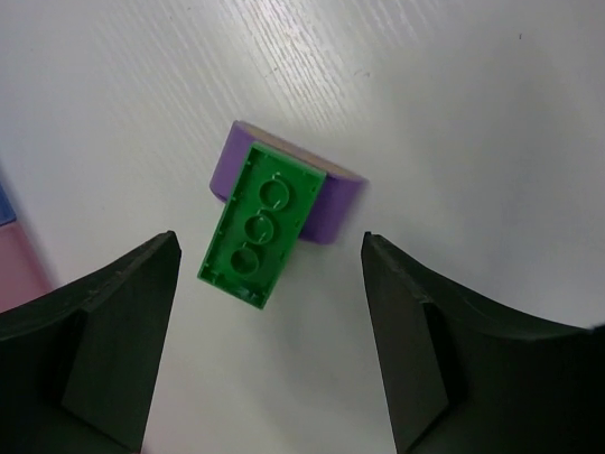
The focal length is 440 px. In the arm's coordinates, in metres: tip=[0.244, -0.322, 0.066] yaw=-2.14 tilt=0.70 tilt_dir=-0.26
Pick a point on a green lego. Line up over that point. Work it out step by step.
Green lego: at (276, 192)
Going straight down, the gripper lands at: (289, 223)
Gap right in the picture ≈ -0.006 m
Gap up in the picture ≈ 0.013 m
Picture right, in the arm's axes = (cos(yaw), sin(yaw)) = (cos(-2.14), sin(-2.14)) = (-0.539, -0.842)
Picture up, in the arm's axes = (-sin(yaw), cos(yaw)) = (0.842, -0.539)
Move = gap right * picture right + gap up * picture up = -0.006 * (-0.539, -0.842) + 0.013 * (0.842, -0.539) = (0.014, -0.002) m
Target = tip + move = (0.244, -0.322) + (0.014, -0.002) = (0.258, -0.324) m
Length of the move = sqrt(0.014^2 + (-0.002)^2) = 0.014 m
Already lined up (within 0.02 m)? 0.014 < 0.02, so yes
